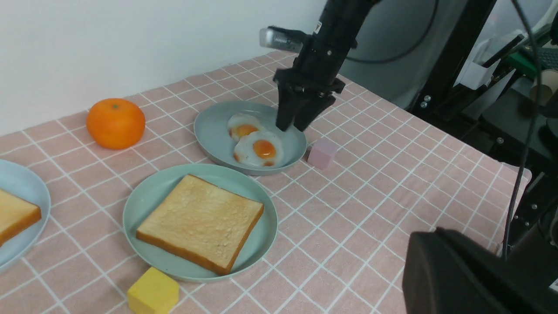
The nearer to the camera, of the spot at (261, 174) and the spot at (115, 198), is the spot at (115, 198).
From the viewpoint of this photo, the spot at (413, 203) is 25.0in away.
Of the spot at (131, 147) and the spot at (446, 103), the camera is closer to the spot at (131, 147).
